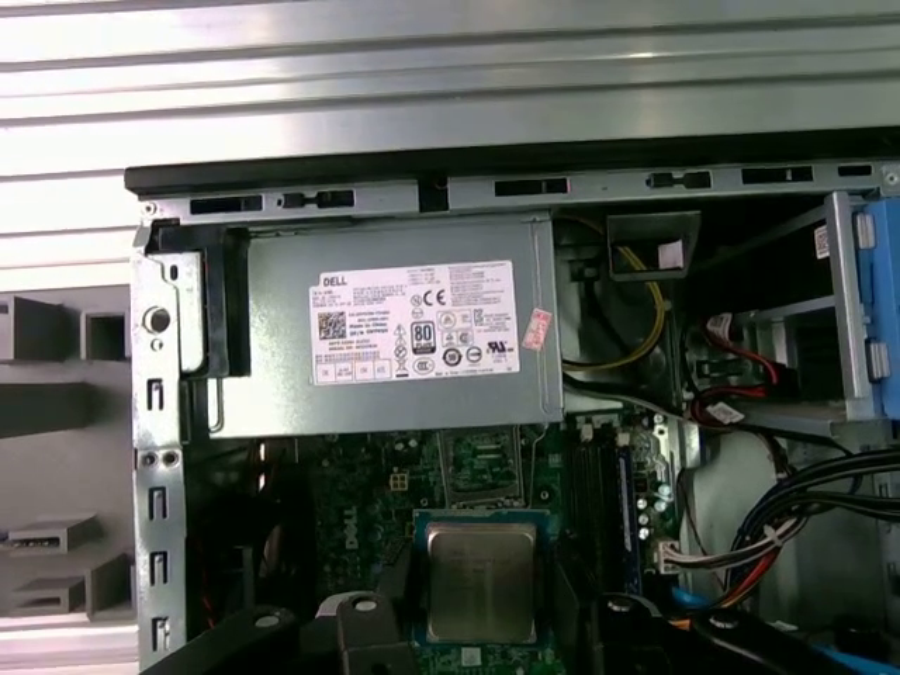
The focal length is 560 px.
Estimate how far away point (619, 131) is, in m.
0.377
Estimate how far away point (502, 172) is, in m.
0.204
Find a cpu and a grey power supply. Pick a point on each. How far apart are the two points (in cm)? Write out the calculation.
Cpu: at (483, 581), depth ≈ 14.9 cm
Grey power supply: at (381, 324), depth ≈ 21.1 cm
Difference across the image ≈ 7.9 cm
Depth difference = 21.1 - 14.9 = 6.2 cm
Straight-line distance = √(difference across the image² + depth difference²) = √(7.9² + 6.2²) = 10.0 cm
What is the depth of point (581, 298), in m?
0.364
